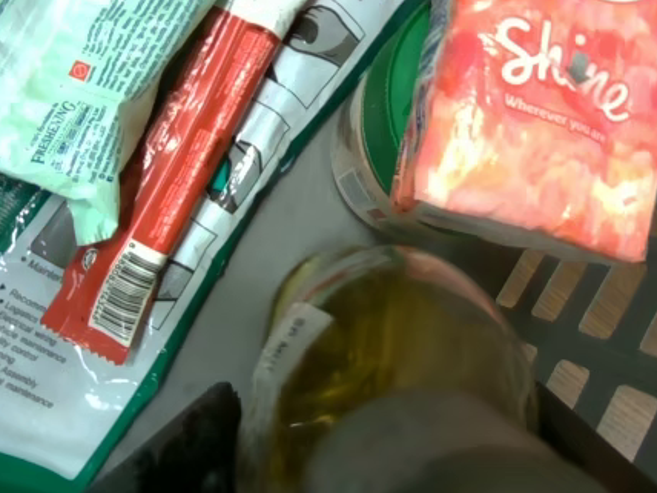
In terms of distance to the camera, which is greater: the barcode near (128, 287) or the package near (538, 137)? the barcode
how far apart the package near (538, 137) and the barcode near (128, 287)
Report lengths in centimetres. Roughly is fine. 14 cm
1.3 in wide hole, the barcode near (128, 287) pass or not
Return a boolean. true
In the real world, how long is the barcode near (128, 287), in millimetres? 31 mm
